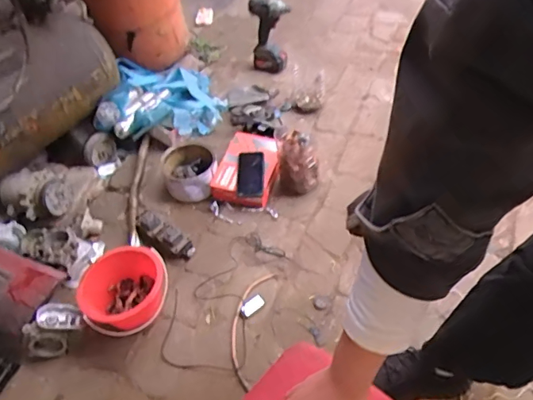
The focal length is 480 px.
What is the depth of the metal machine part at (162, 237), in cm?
115.8
